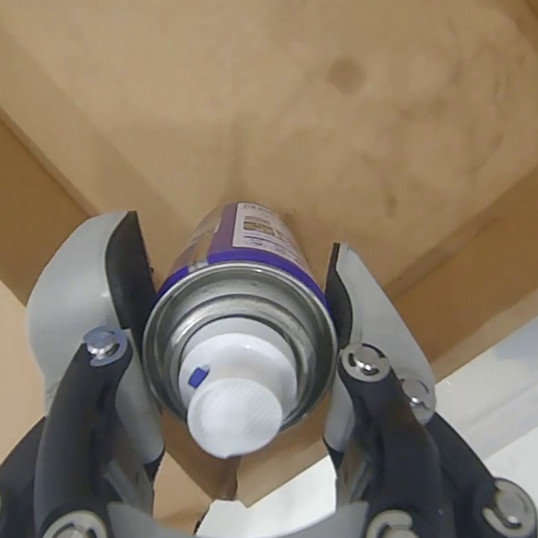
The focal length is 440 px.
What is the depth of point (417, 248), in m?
0.198
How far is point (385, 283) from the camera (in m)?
0.203
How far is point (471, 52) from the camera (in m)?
0.176
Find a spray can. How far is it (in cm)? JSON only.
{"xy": [240, 338], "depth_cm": 9.2}
